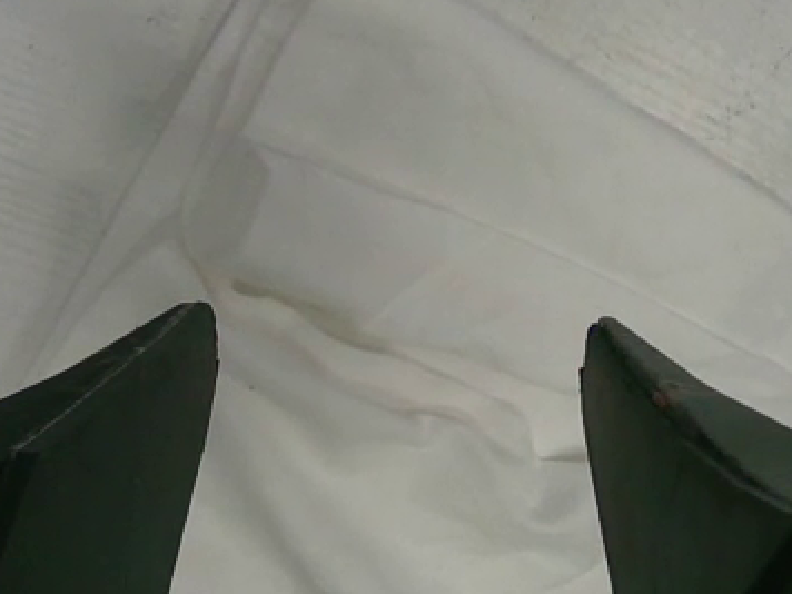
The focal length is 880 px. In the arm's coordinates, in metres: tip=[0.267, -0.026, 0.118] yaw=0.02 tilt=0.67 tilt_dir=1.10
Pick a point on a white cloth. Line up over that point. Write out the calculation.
White cloth: pixel (408, 208)
Spot straight below the gripper: (280, 182)
Offset right in the picture ≈ 0.038 m
Offset up in the picture ≈ -0.011 m
Picture right, in the arm's axes = (cos(yaw), sin(yaw)) = (cos(0.02), sin(0.02)) = (1.000, 0.020)
Picture up, in the arm's axes = (-sin(yaw), cos(yaw)) = (-0.020, 1.000)
Move = offset right × picture right + offset up × picture up = 0.038 × (1.000, 0.020) + (-0.011) × (-0.020, 1.000) = (0.038, -0.010) m
New position = tip + move = (0.267, -0.026) + (0.038, -0.010) = (0.305, -0.036) m
Distance to move = √(0.038² + (-0.010)²) = 0.039 m
Lined up before the move (within 0.02 m)? 0.039 ≥ 0.02, so no
